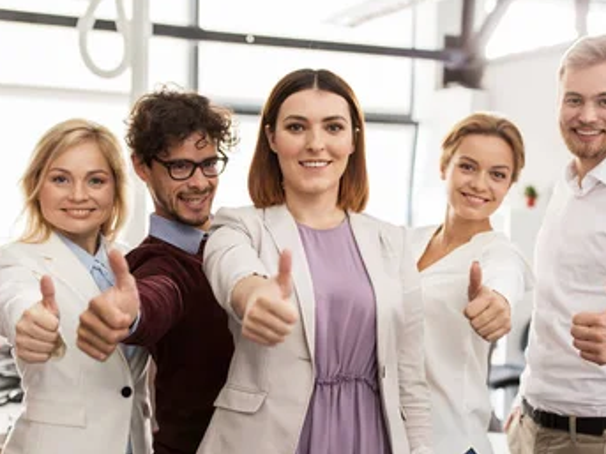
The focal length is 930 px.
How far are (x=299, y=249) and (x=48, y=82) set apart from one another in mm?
5490

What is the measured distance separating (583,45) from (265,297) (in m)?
1.17

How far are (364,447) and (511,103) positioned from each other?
19.7ft

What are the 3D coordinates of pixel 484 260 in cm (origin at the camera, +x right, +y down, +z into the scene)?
(36, 7, 183)

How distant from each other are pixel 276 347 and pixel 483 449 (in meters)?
0.57

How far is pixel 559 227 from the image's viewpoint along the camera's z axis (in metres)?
2.16

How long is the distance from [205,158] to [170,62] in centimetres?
523

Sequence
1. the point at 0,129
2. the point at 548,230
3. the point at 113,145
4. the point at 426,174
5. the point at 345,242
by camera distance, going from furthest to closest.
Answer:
1. the point at 426,174
2. the point at 0,129
3. the point at 548,230
4. the point at 113,145
5. the point at 345,242

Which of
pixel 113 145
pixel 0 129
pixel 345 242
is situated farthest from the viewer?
pixel 0 129

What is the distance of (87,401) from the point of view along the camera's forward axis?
5.66 feet

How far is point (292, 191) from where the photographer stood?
1599 millimetres

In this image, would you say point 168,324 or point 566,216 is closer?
point 168,324

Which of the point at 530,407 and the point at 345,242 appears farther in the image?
the point at 530,407

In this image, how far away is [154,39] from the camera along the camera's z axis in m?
6.72

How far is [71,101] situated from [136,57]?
3.44 meters

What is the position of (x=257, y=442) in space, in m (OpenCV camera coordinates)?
(-0.07, 0.34, 1.46)

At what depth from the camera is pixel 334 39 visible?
291 inches

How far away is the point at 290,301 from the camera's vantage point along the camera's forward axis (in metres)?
1.36

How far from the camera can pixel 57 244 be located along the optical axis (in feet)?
5.89

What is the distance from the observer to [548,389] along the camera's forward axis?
2092mm

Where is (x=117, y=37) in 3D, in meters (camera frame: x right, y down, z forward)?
(-1.30, -1.32, 6.62)

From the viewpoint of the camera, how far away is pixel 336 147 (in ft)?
5.11
